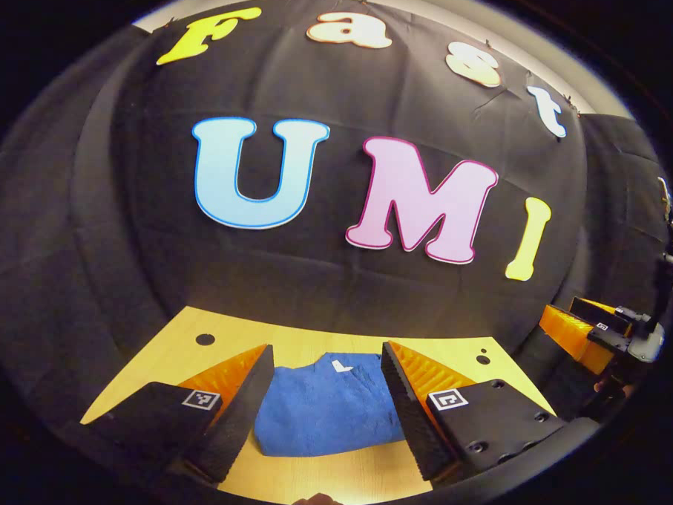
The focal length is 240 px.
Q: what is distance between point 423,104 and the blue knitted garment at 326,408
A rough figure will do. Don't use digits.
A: eighty-four centimetres
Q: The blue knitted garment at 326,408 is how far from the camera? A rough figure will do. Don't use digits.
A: forty-four centimetres
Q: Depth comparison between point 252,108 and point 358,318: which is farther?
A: point 358,318
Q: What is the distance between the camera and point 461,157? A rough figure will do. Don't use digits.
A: forty-nine centimetres
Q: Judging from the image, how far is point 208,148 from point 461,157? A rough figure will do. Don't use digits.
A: sixty centimetres
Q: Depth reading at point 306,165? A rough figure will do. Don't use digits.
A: forty-nine centimetres
